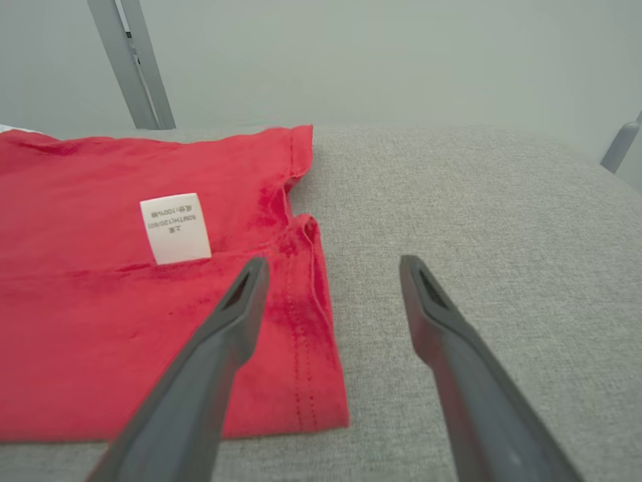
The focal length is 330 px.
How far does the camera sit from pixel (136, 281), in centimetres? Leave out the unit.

16.4

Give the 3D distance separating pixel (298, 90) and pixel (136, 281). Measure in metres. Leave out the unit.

0.537

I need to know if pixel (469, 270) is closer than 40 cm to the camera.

Yes

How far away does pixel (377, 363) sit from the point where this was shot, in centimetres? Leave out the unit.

14.4

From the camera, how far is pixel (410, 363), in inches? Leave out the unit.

5.7

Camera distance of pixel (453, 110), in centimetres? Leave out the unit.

64.5

